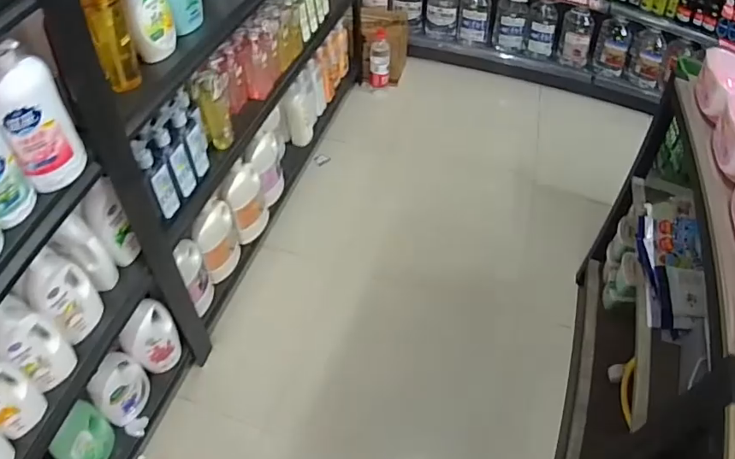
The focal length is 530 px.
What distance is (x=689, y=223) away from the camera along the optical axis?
1.071m

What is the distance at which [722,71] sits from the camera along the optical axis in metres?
0.865

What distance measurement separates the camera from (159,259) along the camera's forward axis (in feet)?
3.607

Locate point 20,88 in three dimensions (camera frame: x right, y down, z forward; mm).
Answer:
(-485, -200, 607)

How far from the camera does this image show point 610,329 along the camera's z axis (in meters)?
1.330

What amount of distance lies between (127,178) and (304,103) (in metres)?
0.966

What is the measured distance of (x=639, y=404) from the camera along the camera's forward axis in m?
0.871

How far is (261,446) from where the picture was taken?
129.9 cm

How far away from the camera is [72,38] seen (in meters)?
0.668

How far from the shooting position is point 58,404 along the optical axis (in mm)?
856

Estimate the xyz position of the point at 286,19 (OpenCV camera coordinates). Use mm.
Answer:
(-225, -614, 1443)

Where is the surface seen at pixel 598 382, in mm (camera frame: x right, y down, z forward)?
(622, 402, 1261)

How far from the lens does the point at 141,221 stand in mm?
998
